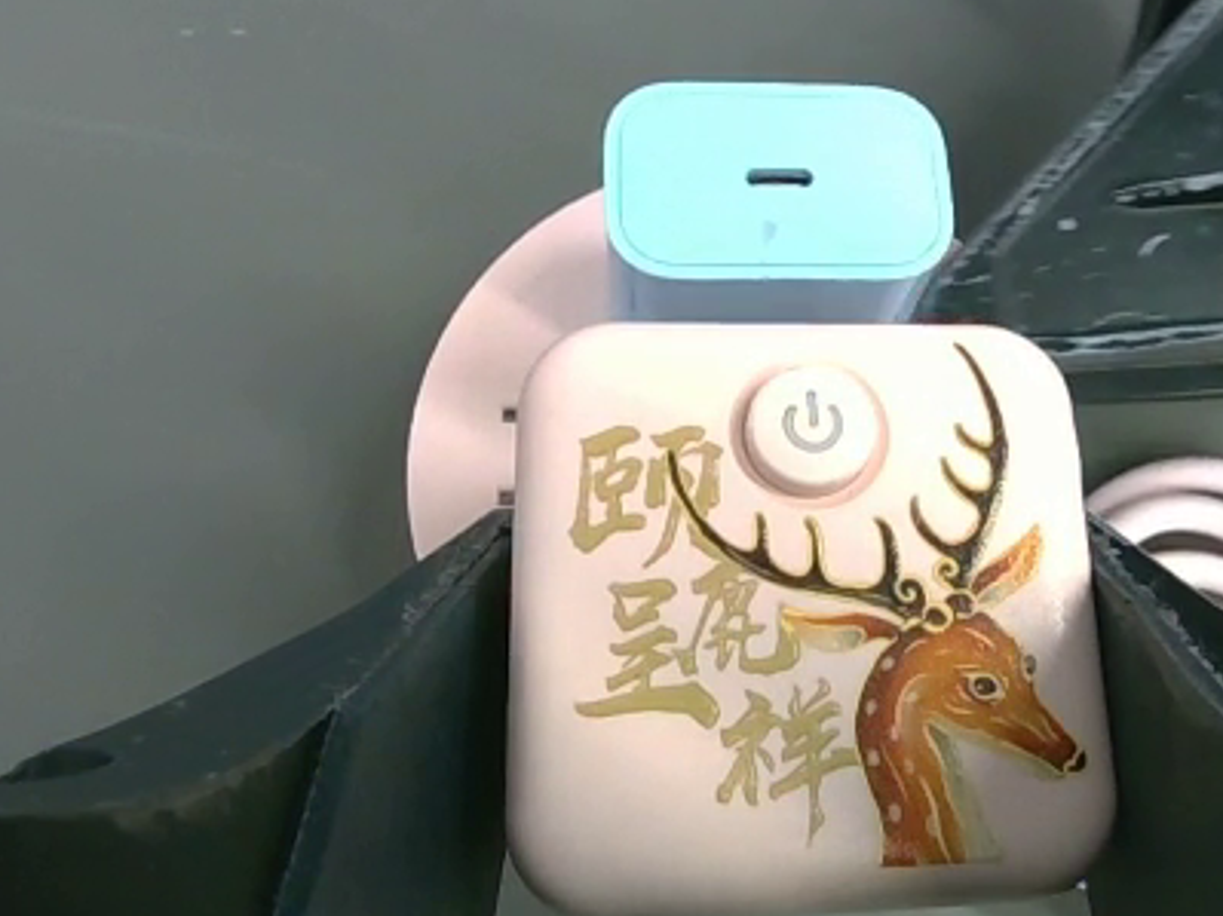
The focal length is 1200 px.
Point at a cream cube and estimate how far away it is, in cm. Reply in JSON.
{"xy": [816, 617], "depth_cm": 10.7}
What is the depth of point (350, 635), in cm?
10.2
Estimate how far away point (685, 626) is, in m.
0.107
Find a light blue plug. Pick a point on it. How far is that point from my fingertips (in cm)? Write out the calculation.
Where the fingertips would meet: at (792, 542), depth ≈ 14.9 cm
Light blue plug: at (777, 203), depth ≈ 13.7 cm
Ahead = object depth - fingertip depth = 13.7 - 14.9 = -1.2 cm
Right of the fingertips ≈ -0.2 cm
Down from the fingertips ≈ -4.0 cm
Straight-line distance = √(ahead² + right² + down²) = √((-1.2)² + (-0.2)² + (-4.0)²) = 4.2 cm
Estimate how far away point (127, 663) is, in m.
0.171
